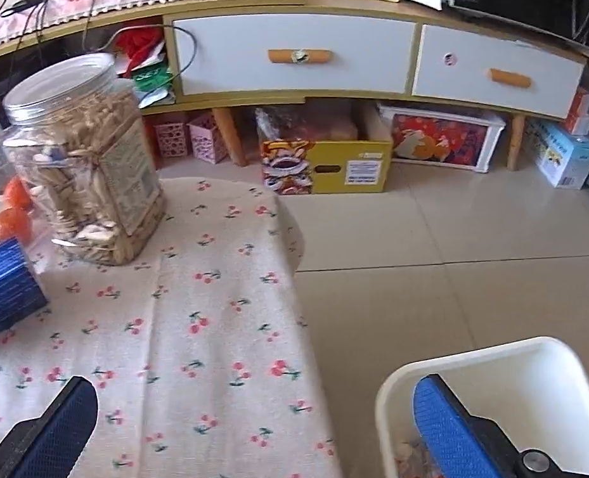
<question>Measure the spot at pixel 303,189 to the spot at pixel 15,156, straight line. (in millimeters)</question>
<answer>About 661 mm.</answer>
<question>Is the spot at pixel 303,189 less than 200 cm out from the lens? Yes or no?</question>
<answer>Yes.</answer>
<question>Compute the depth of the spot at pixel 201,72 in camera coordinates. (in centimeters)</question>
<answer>About 71.6 cm.</answer>
